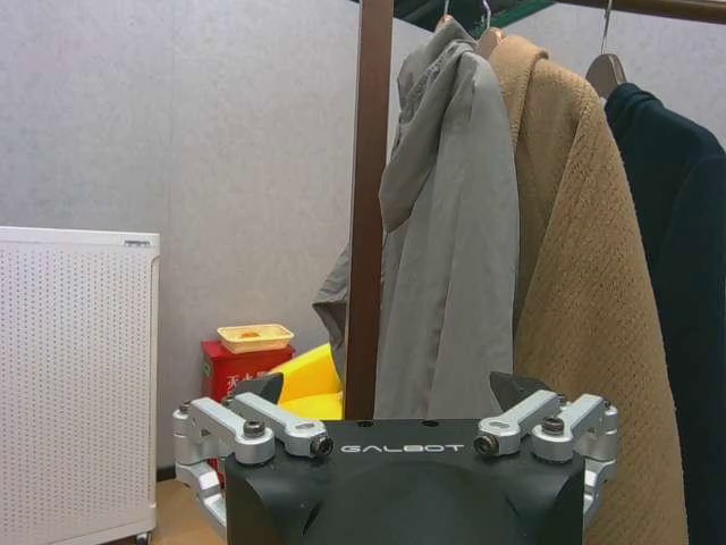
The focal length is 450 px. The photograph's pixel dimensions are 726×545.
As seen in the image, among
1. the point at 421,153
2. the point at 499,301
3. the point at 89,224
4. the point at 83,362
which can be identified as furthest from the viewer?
the point at 89,224

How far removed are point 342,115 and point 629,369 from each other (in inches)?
79.39

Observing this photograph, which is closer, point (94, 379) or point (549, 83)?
point (549, 83)

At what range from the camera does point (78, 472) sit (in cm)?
138.0

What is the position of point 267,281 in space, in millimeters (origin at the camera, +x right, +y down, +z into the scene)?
(-443, 11, 2031)

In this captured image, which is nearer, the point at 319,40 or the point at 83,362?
the point at 83,362

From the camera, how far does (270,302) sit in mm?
2058

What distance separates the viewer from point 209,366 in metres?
1.80

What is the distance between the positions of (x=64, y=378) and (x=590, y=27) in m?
2.33

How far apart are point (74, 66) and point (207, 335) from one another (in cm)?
110.7

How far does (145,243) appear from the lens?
1.39 meters

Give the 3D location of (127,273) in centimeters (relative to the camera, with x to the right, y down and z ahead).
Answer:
(-73.2, -1.7, 137.5)

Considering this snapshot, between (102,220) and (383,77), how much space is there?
5.113 ft

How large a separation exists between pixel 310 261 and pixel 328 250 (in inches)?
4.25

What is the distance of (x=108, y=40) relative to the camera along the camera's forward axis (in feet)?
5.22

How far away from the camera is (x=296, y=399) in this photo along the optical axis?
1844mm

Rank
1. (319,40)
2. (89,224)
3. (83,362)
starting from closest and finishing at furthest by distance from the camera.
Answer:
(83,362), (89,224), (319,40)

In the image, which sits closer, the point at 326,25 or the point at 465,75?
the point at 465,75

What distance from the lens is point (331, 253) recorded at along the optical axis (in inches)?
84.53

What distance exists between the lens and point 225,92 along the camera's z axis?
71.90 inches

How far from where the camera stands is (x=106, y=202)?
5.425 feet

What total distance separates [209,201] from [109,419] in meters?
0.90

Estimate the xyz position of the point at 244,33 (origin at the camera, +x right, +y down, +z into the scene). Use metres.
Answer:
(-0.496, -1.007, 1.830)
